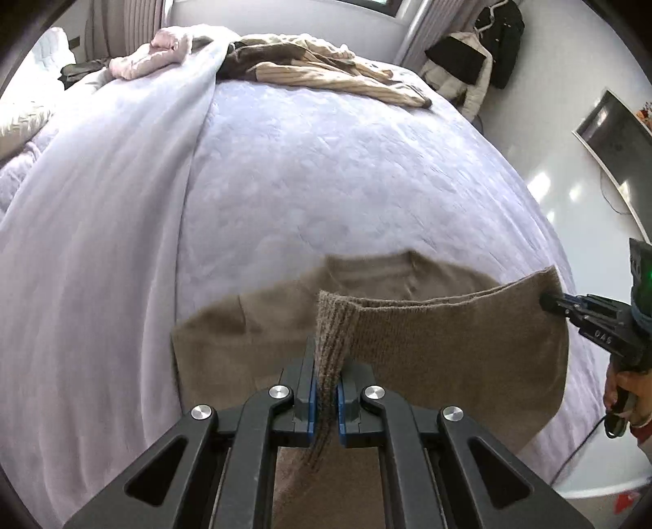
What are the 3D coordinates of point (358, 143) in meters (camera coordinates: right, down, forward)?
(0.062, -0.263, 0.447)

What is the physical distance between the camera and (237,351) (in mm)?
236

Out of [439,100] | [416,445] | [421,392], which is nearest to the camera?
[416,445]

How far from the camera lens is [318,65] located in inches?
22.39

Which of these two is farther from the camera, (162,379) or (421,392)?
(162,379)

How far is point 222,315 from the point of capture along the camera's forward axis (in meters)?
0.248

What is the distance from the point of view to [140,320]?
20.8 cm

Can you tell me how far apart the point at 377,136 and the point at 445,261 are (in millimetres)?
315

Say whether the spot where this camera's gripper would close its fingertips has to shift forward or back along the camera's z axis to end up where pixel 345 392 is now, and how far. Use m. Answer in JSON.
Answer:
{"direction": "back", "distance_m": 0.050}

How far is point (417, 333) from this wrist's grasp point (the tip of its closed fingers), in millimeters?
58

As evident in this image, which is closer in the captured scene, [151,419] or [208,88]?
[151,419]

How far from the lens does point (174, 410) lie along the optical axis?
7.29 inches

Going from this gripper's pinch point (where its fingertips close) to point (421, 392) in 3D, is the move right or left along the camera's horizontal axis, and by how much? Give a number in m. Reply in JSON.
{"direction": "right", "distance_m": 0.062}

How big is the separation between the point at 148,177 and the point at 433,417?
416 millimetres

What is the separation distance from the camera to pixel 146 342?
199mm

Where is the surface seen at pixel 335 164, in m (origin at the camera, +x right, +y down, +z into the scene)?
(0.015, -0.192, 0.403)

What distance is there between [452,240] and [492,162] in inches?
17.61

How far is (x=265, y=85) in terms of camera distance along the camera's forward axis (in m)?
0.521

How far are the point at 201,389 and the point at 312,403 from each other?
18.7 centimetres

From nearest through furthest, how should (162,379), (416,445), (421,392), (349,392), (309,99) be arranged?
(416,445)
(349,392)
(421,392)
(162,379)
(309,99)

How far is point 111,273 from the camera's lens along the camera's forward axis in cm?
21.4

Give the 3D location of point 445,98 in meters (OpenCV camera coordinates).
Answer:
(0.745, -1.122, 1.153)

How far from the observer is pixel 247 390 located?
0.218 meters

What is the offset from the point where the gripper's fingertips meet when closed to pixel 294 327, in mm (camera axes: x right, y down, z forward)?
(-35, 20, 132)

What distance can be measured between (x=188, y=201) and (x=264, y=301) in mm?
190

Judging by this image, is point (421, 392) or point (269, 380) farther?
point (269, 380)

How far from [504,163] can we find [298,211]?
28.45 inches
